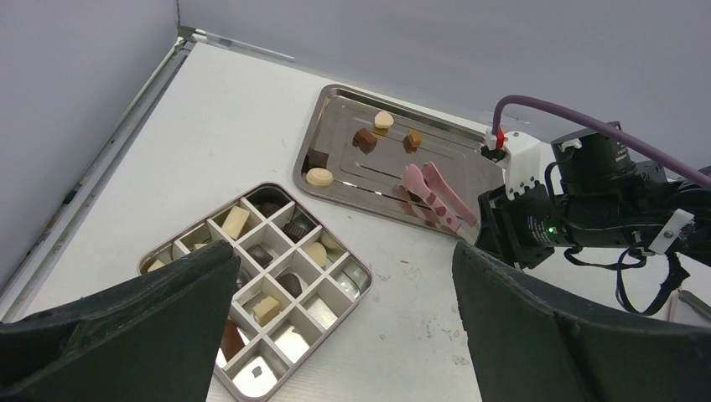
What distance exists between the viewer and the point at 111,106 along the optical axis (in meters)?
0.52

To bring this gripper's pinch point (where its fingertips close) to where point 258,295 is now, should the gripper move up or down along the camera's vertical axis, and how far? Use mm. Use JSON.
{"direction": "down", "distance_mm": 79}

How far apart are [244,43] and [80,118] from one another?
0.33 metres

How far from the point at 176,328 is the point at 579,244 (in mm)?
375

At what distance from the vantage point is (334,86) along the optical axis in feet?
2.15

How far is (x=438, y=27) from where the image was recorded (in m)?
0.63

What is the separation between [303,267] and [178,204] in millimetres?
186

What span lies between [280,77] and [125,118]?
25.9cm

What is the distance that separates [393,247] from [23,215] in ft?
1.45

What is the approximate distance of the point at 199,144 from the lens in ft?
1.70

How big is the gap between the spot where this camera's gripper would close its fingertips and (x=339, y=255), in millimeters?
288

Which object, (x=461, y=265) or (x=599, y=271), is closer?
(x=461, y=265)

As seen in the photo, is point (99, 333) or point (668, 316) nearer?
point (99, 333)

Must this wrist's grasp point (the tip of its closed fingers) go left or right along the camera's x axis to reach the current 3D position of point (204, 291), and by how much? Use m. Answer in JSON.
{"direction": "left", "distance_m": 0.043}

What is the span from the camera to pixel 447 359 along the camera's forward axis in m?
0.43

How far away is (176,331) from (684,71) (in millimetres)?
892

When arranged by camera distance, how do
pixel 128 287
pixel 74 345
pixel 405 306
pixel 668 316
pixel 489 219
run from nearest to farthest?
1. pixel 74 345
2. pixel 128 287
3. pixel 489 219
4. pixel 405 306
5. pixel 668 316

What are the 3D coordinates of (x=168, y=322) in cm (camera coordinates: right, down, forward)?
(-4.9, 3.1, 9.5)

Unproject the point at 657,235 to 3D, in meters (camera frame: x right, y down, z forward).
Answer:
(0.246, 0.024, 0.290)

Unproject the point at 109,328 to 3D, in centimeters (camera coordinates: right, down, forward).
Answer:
(-4.9, 2.5, 7.2)

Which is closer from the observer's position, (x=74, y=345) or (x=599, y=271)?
(x=74, y=345)

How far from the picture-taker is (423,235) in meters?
0.53

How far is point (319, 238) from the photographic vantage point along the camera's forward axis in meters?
0.44

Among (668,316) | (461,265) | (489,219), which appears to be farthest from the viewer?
(668,316)

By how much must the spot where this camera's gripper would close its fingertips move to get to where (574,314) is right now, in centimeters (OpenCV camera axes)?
(5.0, 0.5, -7.6)

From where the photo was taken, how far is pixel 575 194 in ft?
1.12

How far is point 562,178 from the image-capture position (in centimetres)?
34.9
